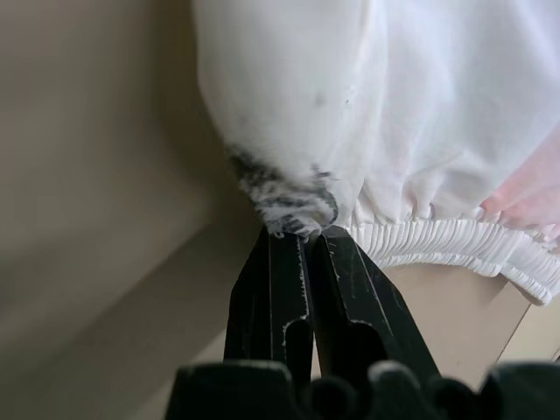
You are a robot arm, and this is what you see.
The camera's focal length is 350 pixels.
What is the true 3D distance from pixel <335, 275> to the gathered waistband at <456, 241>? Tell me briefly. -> Close to 3.0 in.
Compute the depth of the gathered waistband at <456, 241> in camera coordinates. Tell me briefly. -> Estimated at 4.8 in.
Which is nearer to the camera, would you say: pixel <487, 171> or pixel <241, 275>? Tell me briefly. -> Pixel <241, 275> is closest.
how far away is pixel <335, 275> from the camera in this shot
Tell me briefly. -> Estimated at 2.6 in.
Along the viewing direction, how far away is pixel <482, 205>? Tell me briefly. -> Depth: 4.7 in.
